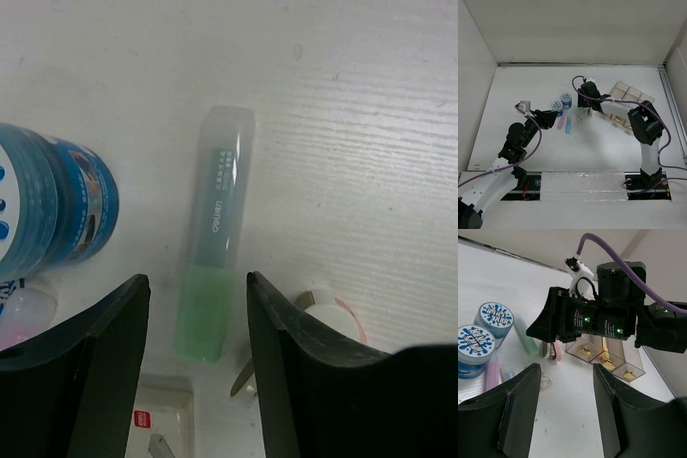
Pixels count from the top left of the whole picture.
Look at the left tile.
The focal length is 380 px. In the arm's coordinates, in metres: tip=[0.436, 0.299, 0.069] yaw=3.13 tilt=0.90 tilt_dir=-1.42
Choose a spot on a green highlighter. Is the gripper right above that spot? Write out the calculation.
Green highlighter: pixel (215, 287)
Where the gripper would land: (209, 274)
Error right in the image: about 0.002 m
Error up in the image: about -0.006 m
Image right, in the arm's axes = (cos(yaw), sin(yaw)) = (cos(3.13), sin(3.13)) = (-1.000, 0.012)
Image up, in the arm's axes = (-sin(yaw), cos(yaw)) = (-0.012, -1.000)
Move = error right * image right + error up * image up = 0.002 * (-1.000, 0.012) + (-0.006) * (-0.012, -1.000) = (-0.002, 0.006) m
Target = tip + move = (0.436, 0.299) + (-0.002, 0.006) = (0.434, 0.305) m
Length of the move = sqrt((-0.002)^2 + 0.006^2) = 0.006 m
Lined up (within 0.02 m)? 0.006 < 0.02, so yes
